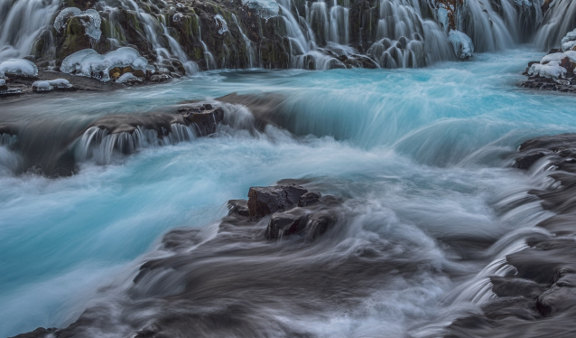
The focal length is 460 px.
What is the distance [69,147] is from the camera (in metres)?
7.95

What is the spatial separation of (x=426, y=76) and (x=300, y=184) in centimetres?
986

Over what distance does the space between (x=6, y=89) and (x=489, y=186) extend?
9.91m

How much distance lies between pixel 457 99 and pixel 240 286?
8960 millimetres

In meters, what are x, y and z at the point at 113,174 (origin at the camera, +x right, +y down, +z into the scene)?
(-2.76, 0.09, 7.59)

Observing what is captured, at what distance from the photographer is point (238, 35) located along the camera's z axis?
602 inches

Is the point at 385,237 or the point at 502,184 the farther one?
the point at 502,184

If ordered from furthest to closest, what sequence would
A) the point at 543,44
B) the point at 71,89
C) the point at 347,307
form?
the point at 543,44, the point at 71,89, the point at 347,307

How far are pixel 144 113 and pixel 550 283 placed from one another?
7528 millimetres

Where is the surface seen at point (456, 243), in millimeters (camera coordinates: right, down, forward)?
(1733, 764, 4622)

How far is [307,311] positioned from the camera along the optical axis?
11.7 feet

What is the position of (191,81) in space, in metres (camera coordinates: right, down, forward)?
(-2.58, -2.37, 12.82)

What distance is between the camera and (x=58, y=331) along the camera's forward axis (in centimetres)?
347

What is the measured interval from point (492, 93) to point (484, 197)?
23.1 feet

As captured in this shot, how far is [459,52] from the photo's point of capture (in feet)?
59.1

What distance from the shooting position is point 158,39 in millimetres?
13759

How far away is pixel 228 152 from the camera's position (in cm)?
843

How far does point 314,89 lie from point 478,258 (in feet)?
25.0

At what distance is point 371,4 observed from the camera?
1751 cm

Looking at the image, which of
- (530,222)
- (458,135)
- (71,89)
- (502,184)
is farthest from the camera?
(71,89)

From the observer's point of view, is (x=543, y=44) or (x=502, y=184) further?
(x=543, y=44)

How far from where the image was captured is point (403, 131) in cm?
912

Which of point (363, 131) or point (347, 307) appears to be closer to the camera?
point (347, 307)
